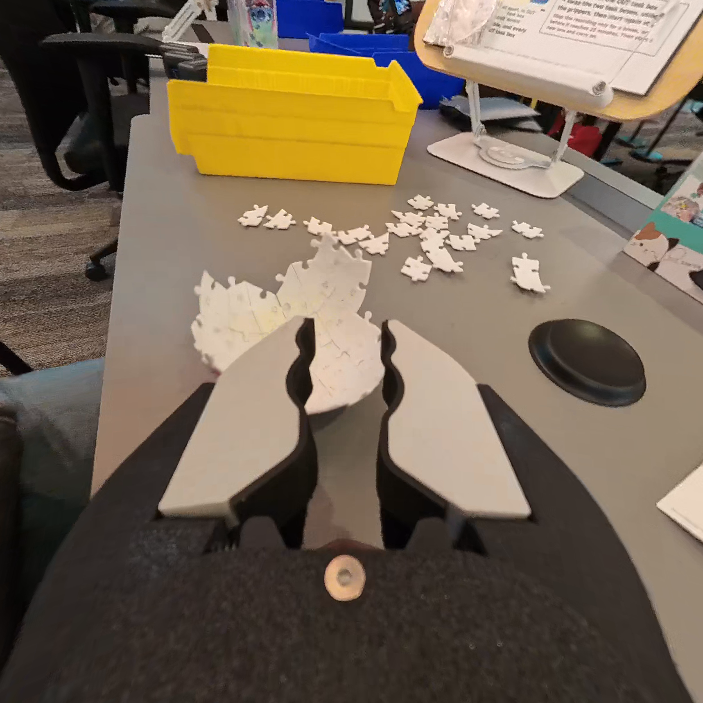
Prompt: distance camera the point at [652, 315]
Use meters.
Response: 0.327 m

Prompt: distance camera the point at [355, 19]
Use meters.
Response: 3.376 m

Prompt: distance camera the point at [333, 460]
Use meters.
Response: 0.207 m

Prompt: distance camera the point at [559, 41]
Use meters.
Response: 0.386 m

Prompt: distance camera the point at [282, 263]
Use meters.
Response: 0.330 m

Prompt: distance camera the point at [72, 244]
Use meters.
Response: 1.380 m

